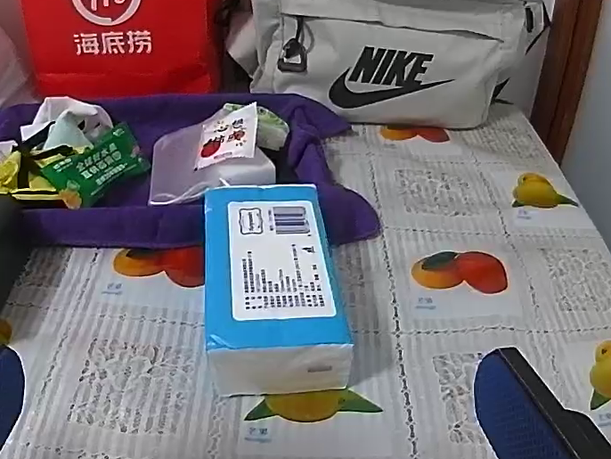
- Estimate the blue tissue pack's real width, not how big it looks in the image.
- The real width of the blue tissue pack is roughly 0.086 metres.
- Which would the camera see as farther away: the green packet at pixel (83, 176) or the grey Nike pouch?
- Comparing the green packet at pixel (83, 176) with the grey Nike pouch, the object at greater depth is the grey Nike pouch.
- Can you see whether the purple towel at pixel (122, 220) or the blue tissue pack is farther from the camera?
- Between the purple towel at pixel (122, 220) and the blue tissue pack, the object deeper in the scene is the purple towel.
